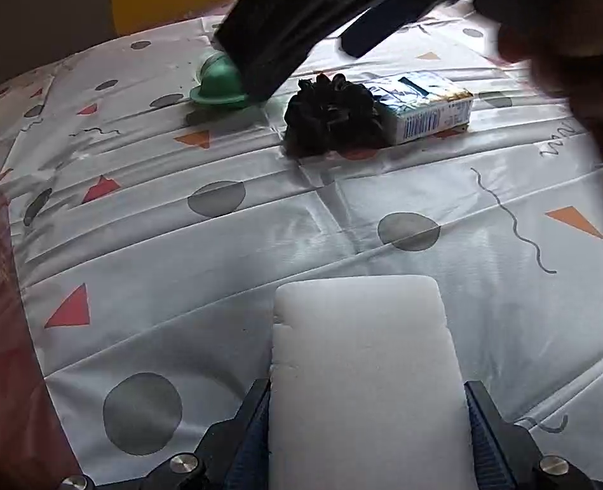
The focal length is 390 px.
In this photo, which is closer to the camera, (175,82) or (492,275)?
(492,275)

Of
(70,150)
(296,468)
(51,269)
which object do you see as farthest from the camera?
(70,150)

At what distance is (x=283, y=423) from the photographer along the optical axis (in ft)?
0.32

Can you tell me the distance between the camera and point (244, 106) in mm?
283

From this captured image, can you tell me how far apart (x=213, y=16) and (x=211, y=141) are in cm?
50.1

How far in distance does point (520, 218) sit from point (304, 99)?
5.36 inches

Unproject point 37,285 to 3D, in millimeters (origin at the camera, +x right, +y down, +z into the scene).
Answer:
(-138, 16, 168)

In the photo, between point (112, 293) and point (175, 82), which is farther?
point (175, 82)

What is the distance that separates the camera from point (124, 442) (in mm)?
110

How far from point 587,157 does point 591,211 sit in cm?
7.2

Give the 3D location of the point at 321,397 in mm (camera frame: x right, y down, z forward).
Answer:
(5, 42, 102)

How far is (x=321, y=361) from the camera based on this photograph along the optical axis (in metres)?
0.11

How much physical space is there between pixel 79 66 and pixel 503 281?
1.910 ft

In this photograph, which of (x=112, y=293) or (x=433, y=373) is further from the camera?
(x=112, y=293)

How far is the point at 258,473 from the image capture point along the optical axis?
0.09 meters

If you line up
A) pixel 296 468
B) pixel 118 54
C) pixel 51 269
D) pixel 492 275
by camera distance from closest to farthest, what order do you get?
pixel 296 468, pixel 492 275, pixel 51 269, pixel 118 54

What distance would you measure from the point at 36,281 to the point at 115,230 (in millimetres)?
52

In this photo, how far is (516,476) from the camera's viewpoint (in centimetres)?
6.0

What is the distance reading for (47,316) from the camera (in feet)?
0.50

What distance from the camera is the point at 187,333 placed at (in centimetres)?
14.1

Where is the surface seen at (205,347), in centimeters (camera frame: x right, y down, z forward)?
(-3.6, 3.6, 13.6)

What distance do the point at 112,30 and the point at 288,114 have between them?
81.3cm

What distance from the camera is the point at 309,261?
16.5cm
